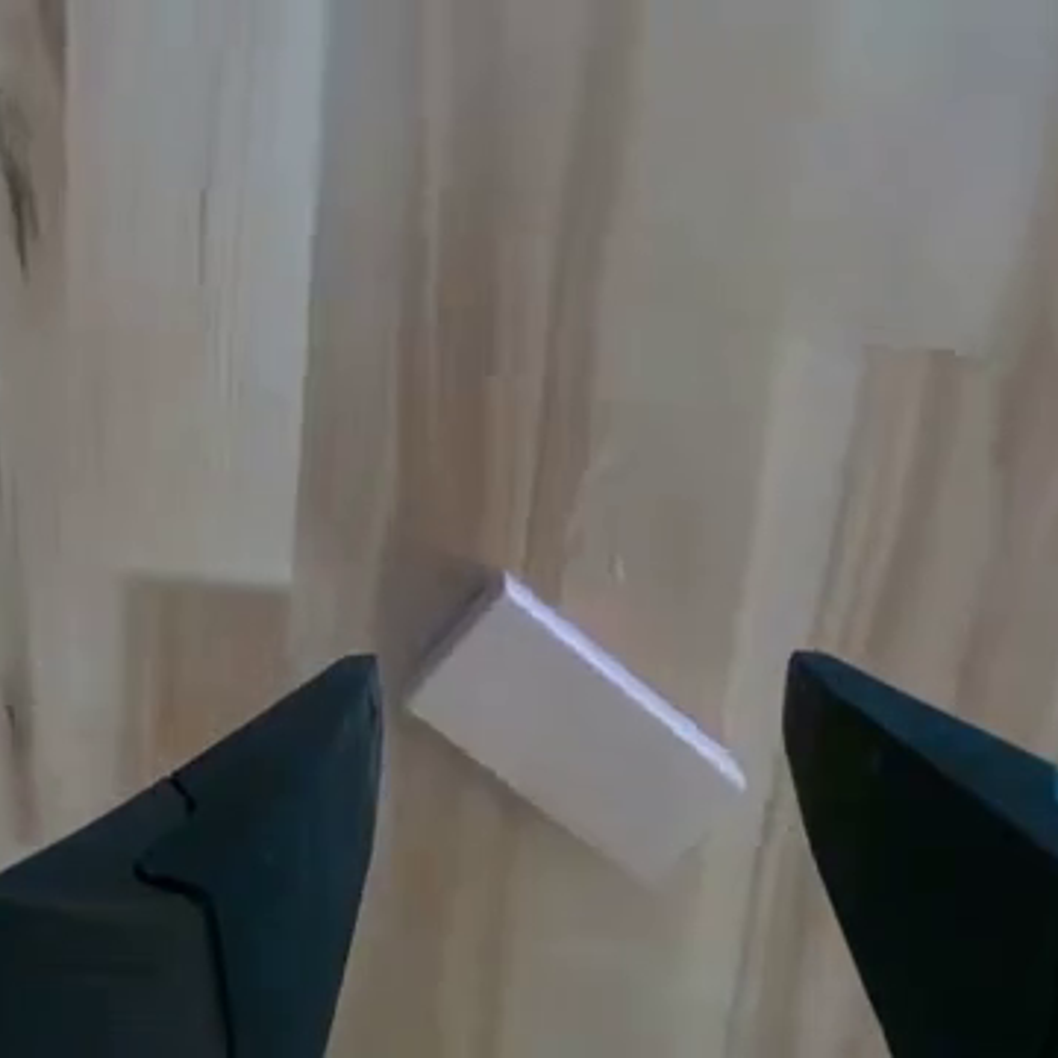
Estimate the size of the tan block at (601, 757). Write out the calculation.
Actual span ≈ 6.4 cm
Endpoints: (448, 633), (701, 839)
Span in the image = √((701 - 448)² + (839 - 633)²) = 326 px
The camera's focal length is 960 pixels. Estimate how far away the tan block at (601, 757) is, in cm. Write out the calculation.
Depth = focal length × actual span / span in the image = 960 × 6.4 / 326 = 18.8 cm
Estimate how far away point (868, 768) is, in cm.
8.5
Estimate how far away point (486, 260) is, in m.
0.17
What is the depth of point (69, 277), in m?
0.17
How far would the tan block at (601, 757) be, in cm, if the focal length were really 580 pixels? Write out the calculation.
Depth = focal length × actual span / span in the image = 580 × 6.4 / 326 = 11.4 cm
